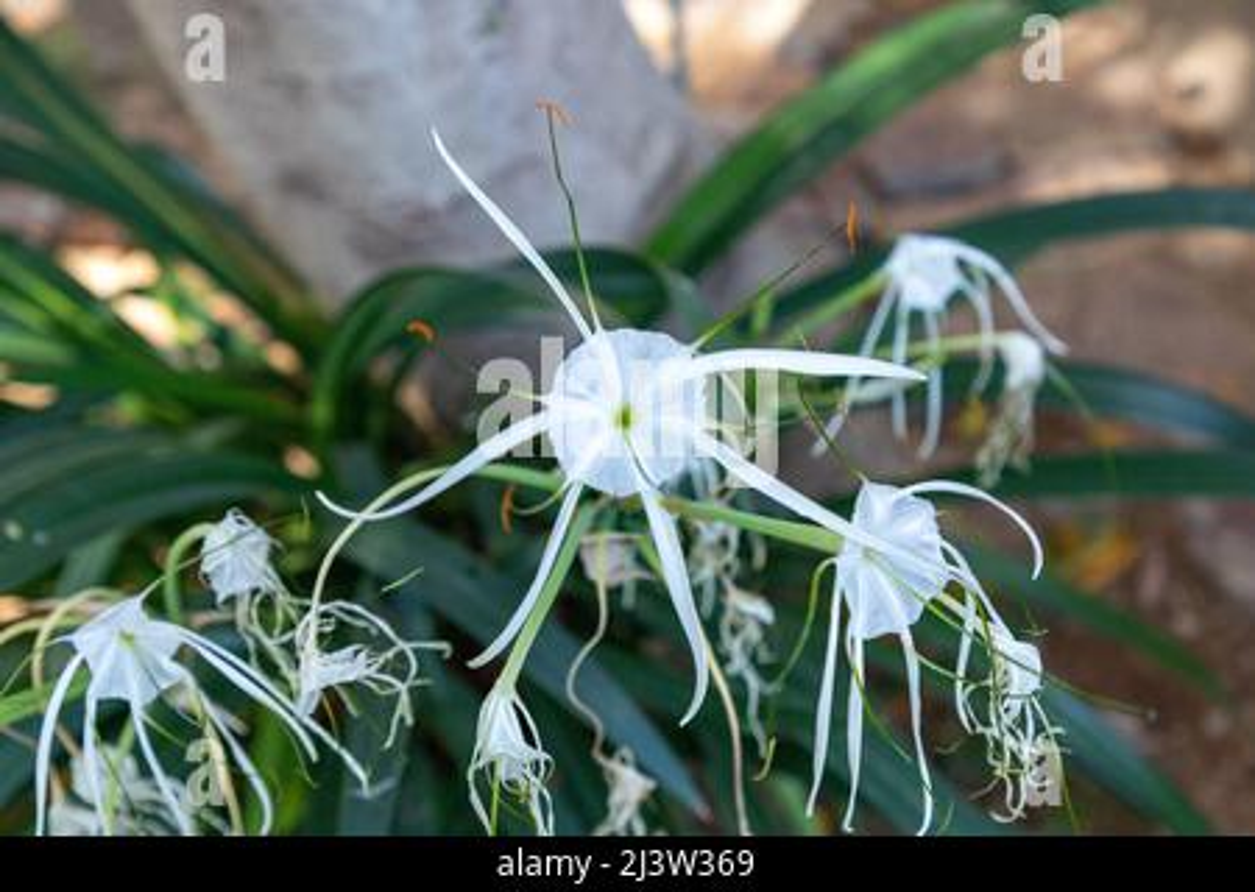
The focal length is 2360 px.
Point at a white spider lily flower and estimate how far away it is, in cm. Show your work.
Location: (626, 433)
Edge pixels: (475, 662), (776, 349)
Size in pixels = sqrt((776 - 475)^2 + (662 - 349)^2) = 434 px
True size ≈ 13.7 cm
Depth = focal length * true size / size in pixels = 2360 * 13.7 / 434 = 74.5 cm
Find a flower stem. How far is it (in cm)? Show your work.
Location: (545, 597)
Edge pixels: (503, 687), (592, 505)
Size in pixels = sqrt((592 - 503)^2 + (687 - 505)^2) = 203 px
True size ≈ 6.7 cm
Depth = focal length * true size / size in pixels = 2360 * 6.7 / 203 = 77.9 cm
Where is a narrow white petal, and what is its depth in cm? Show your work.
Location: (679, 589)
Edge pixels: (640, 472), (695, 714)
Size in pixels = sqrt((695 - 640)^2 + (714 - 472)^2) = 248 px
True size ≈ 8.0 cm
Depth = focal length * true size / size in pixels = 2360 * 8.0 / 248 = 76.1 cm
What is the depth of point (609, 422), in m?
0.744
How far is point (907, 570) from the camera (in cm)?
77.1
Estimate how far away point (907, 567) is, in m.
0.770
